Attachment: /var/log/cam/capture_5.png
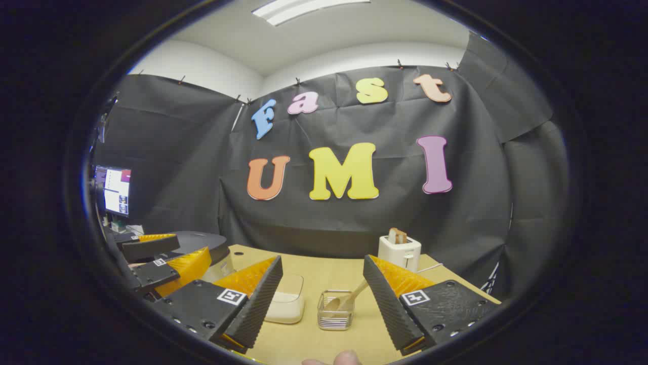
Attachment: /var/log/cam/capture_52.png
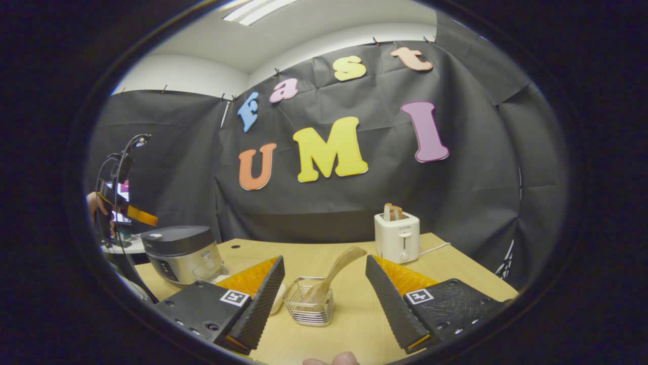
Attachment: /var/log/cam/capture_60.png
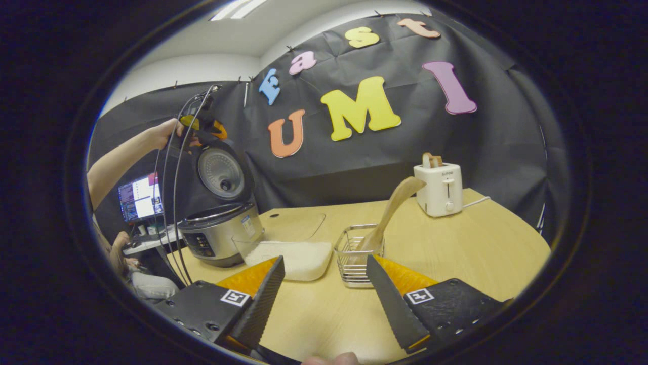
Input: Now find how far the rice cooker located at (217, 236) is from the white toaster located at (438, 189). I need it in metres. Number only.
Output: 0.624
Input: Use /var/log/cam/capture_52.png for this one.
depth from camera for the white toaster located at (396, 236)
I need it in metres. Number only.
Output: 0.436
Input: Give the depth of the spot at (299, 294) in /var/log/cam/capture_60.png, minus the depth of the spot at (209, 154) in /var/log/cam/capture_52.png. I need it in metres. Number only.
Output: -0.831
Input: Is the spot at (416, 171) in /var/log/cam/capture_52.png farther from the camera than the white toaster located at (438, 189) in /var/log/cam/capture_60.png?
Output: Yes.
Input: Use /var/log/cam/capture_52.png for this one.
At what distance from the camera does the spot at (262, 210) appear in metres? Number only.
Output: 0.944
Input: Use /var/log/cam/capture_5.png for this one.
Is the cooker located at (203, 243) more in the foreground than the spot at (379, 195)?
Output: Yes.
